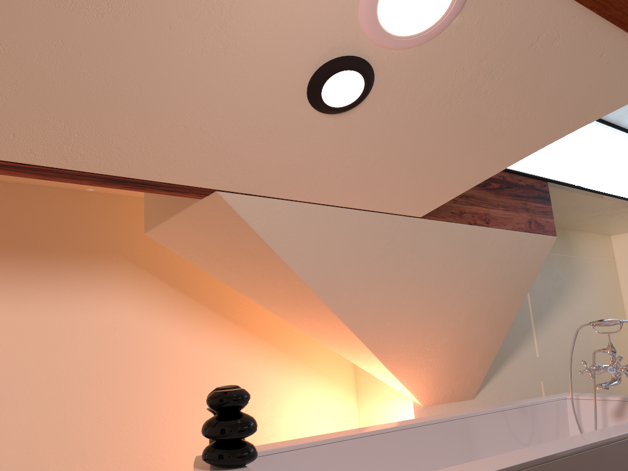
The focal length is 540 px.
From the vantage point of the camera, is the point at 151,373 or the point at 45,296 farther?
the point at 151,373

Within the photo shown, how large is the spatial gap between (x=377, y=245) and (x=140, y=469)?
179 centimetres

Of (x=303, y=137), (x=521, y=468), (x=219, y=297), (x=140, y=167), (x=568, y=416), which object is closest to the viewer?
(x=521, y=468)

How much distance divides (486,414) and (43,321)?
2216 millimetres

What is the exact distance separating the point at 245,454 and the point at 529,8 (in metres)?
1.69

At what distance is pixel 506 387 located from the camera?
4.02 metres

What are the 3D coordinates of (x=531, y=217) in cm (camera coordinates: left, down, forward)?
(-129, -24, 322)

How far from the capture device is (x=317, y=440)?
185cm

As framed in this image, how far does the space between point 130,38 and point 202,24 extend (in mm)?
196

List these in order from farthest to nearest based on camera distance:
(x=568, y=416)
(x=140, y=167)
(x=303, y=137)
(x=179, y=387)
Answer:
1. (x=179, y=387)
2. (x=568, y=416)
3. (x=303, y=137)
4. (x=140, y=167)

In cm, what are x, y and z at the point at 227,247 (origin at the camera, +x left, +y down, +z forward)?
(38, -4, 242)

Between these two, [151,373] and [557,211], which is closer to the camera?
[151,373]

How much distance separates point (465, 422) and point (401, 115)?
1.28 meters

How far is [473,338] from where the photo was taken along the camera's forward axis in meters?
3.40

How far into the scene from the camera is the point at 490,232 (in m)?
2.98

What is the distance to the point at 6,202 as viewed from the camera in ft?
9.24

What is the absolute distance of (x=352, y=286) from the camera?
262 centimetres

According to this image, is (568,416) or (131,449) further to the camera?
(131,449)

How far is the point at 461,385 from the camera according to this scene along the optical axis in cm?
362

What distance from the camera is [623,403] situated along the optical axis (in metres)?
2.52

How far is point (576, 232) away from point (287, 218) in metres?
3.82

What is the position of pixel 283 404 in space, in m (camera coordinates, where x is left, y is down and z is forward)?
(0.20, 0.96, 3.54)

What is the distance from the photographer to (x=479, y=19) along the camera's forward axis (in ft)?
5.94
